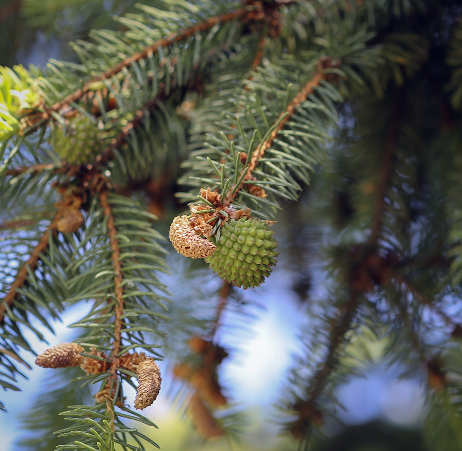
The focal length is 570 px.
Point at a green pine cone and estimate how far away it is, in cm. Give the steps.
Location: (244, 252)
Edge pixels: (230, 282), (259, 220)
Size in the image = sqrt((259 - 230)**2 + (282 - 220)**2) = 68 px
True size ~ 2.7 cm
Distance = focal length * true size / size in the image = 570 * 2.7 / 68 = 22.6 cm
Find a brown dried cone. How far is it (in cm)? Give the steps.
Location: (147, 383)
Edge pixels: (142, 410), (151, 358)
Size in the image = sqrt((151 - 142)**2 + (410 - 358)**2) = 53 px
True size ~ 2.0 cm
Distance = focal length * true size / size in the image = 570 * 2.0 / 53 = 21.5 cm
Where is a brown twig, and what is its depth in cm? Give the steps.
Location: (148, 52)
Edge pixels: (49, 110), (246, 9)
Size in the image = sqrt((246 - 49)**2 + (110 - 9)**2) = 221 px
True size ~ 11.4 cm
Distance = focal length * true size / size in the image = 570 * 11.4 / 221 = 29.4 cm
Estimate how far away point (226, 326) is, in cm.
36.4
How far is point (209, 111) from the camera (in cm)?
29.9
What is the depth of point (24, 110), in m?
0.272
